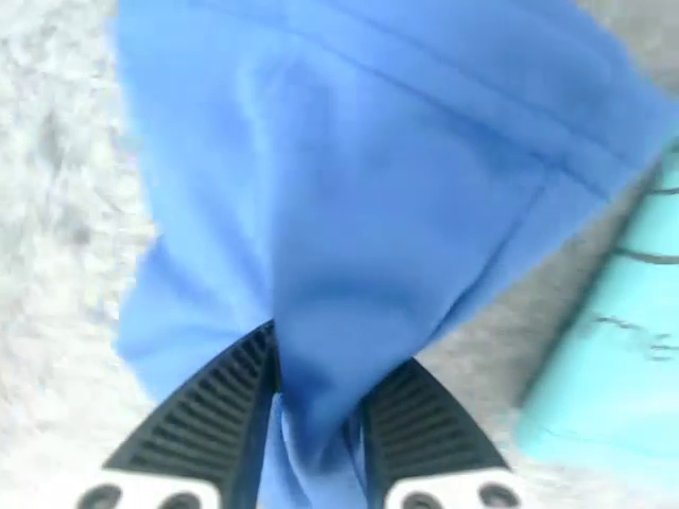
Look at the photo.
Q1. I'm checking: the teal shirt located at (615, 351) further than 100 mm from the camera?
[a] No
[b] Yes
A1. b

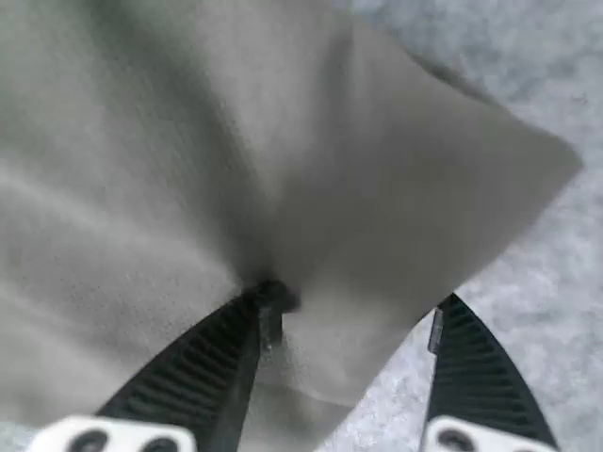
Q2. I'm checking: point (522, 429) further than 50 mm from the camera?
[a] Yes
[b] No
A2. a

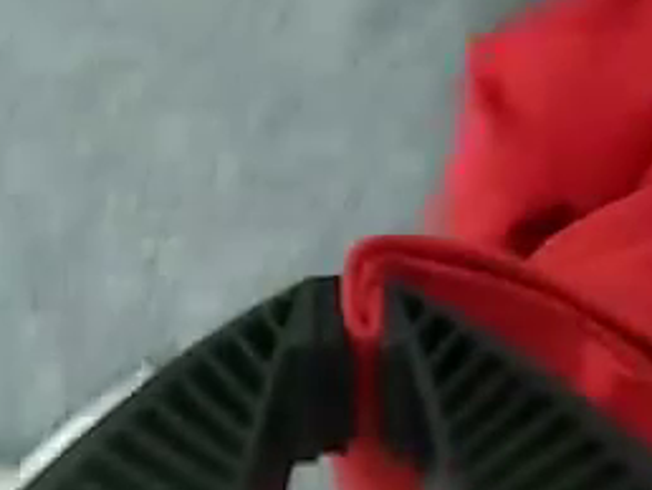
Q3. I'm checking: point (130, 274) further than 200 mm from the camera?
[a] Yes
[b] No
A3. a

